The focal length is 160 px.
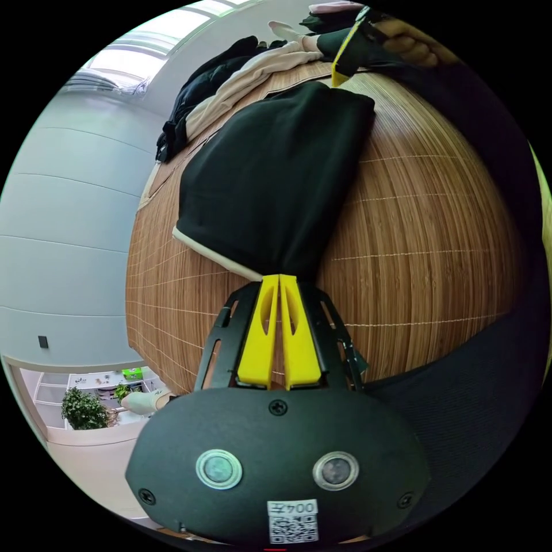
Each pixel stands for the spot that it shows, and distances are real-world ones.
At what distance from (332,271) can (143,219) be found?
1.008m

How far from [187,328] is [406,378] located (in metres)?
0.392

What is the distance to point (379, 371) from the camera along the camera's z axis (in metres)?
0.142

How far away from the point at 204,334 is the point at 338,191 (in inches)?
12.43

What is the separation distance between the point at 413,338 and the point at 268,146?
29.4cm

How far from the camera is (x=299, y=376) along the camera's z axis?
2.45 inches

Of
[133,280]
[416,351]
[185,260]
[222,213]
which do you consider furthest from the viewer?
[133,280]

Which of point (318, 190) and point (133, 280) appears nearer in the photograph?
point (318, 190)

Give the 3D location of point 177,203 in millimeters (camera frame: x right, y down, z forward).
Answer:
(-310, -239, 410)

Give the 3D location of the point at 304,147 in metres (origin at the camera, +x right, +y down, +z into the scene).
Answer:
(0.032, -0.168, 0.162)

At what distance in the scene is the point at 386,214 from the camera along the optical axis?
14.7 centimetres

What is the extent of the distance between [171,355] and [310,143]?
554 millimetres

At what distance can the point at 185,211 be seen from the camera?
0.257m

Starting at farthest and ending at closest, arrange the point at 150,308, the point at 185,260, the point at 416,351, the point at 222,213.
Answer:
the point at 150,308, the point at 185,260, the point at 222,213, the point at 416,351

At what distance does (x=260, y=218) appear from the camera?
188 mm

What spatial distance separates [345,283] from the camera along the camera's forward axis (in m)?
0.169

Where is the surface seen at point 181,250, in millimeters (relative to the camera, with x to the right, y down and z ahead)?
(-240, -76, 355)

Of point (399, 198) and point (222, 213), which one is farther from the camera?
point (222, 213)

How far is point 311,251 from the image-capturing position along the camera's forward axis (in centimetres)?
17.1

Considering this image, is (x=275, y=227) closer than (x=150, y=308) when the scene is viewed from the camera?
Yes

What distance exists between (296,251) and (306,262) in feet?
0.053

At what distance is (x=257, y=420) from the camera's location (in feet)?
0.135

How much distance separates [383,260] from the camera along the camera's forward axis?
0.490 feet
